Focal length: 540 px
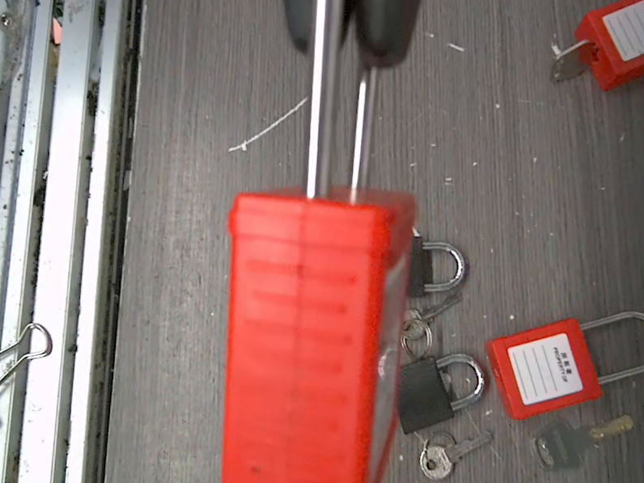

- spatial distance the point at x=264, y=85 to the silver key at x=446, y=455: 230 mm.
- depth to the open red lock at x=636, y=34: 304 mm.
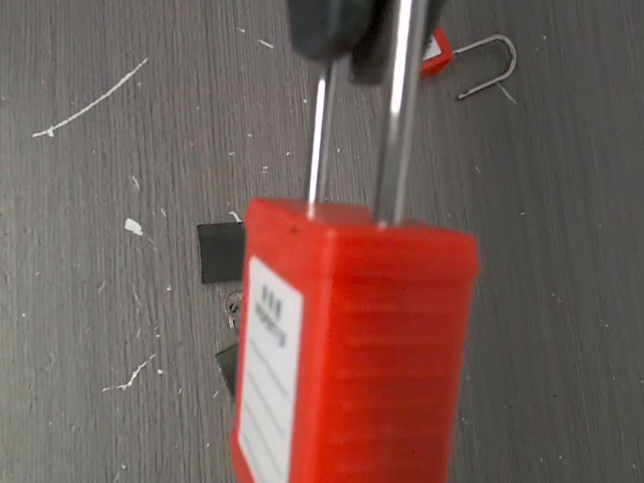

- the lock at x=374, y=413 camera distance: 62 mm.
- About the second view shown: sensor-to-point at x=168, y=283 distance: 314 mm.
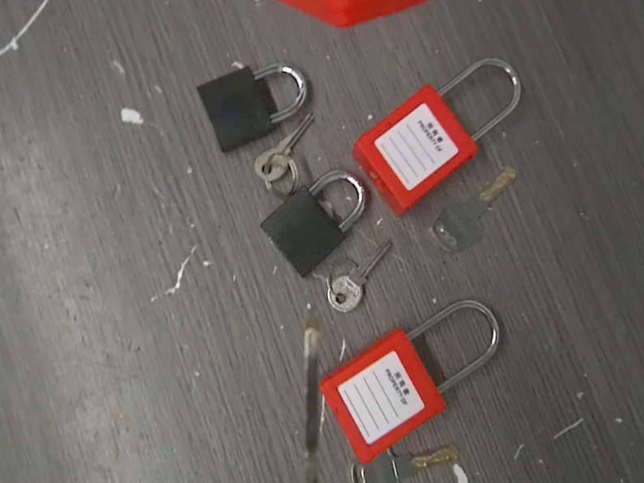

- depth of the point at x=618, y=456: 266 mm.
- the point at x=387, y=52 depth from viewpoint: 282 mm.
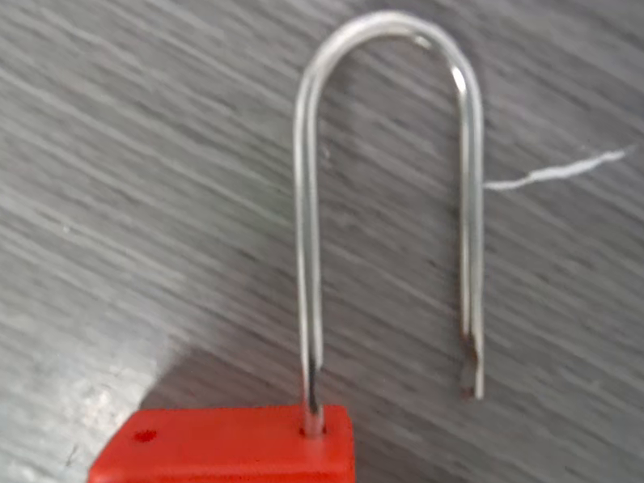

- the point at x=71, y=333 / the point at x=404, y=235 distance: 60 mm.
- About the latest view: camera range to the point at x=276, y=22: 86 mm.
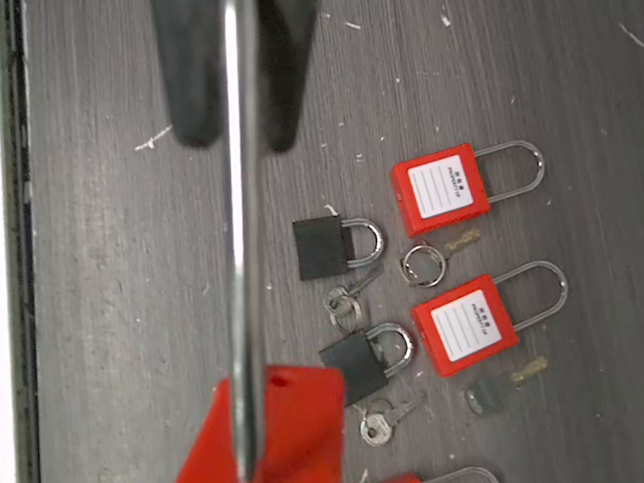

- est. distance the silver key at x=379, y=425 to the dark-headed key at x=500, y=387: 72 mm.
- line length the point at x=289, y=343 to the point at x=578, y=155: 203 mm.
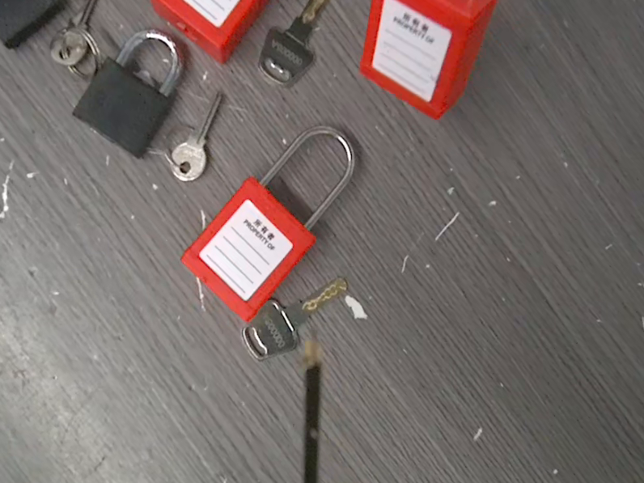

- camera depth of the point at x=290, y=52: 252 mm.
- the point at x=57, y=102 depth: 240 mm.
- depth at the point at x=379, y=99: 259 mm.
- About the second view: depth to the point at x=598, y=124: 415 mm.
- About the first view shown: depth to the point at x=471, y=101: 328 mm.
